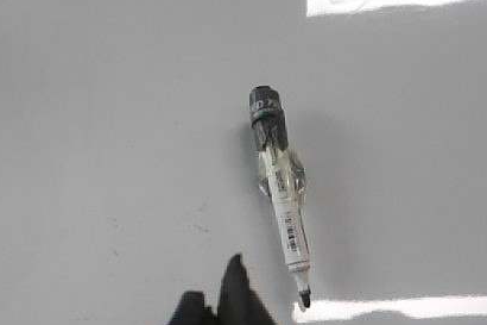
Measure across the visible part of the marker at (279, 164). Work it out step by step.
Actual size ≈ 12.0 cm
Opposite edges: (269, 87), (295, 283)
Size in pixels = √((295 − 269)² + (283 − 87)²) = 198 px
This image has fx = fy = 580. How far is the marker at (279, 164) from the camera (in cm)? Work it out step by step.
Depth = focal length × actual size ÷ size in pixels = 580 × 12.0 ÷ 198 = 35.2 cm
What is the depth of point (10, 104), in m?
0.40
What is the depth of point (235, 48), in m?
0.40
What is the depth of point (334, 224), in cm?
36.4
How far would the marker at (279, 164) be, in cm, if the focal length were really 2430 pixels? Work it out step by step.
Depth = focal length × actual size ÷ size in pixels = 2430 × 12.0 ÷ 198 = 147.3 cm
